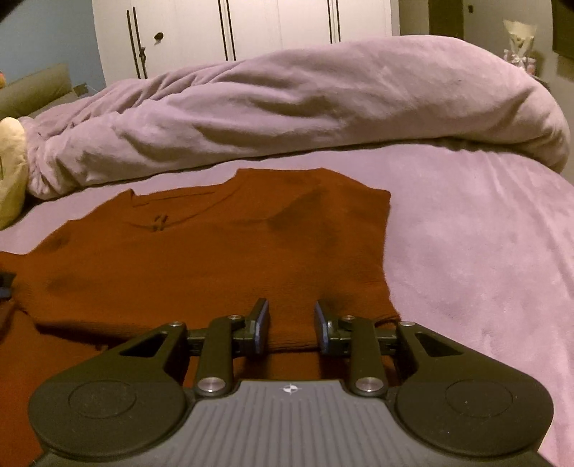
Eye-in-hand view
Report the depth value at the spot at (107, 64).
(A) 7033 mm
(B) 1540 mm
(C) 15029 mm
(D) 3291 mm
(B) 1540 mm
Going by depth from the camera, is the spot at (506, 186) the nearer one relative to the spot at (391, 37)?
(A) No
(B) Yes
(B) Yes
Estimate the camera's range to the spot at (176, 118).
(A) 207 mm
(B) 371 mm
(B) 371 mm
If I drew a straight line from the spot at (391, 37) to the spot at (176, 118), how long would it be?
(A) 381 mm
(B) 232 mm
(A) 381 mm
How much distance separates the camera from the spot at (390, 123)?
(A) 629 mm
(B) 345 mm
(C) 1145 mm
(B) 345 mm
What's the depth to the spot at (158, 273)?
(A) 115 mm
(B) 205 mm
(B) 205 mm
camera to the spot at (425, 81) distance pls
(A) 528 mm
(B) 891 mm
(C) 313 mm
(C) 313 mm
